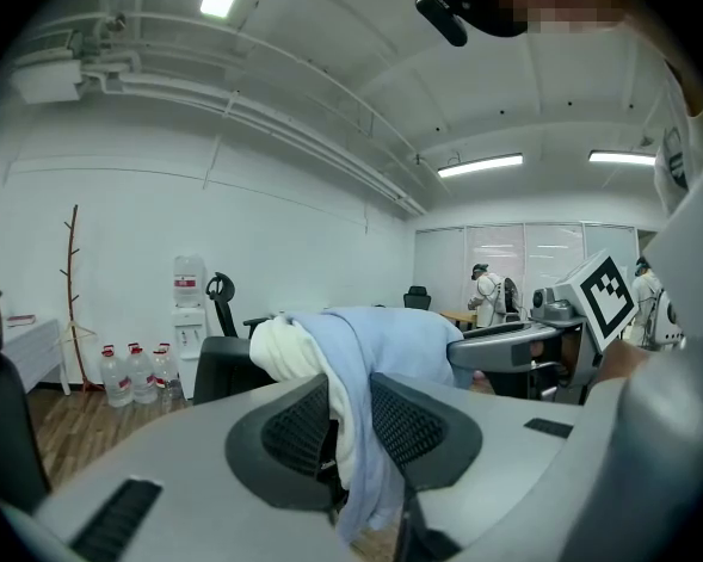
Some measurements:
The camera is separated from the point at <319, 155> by 1.89m.
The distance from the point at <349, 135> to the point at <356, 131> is 0.17m.
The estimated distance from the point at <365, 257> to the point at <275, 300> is 1.65m.
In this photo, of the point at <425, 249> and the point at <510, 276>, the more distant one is the point at <425, 249>.
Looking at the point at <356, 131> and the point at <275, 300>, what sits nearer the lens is the point at <275, 300>.
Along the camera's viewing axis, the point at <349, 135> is 2.38m out.
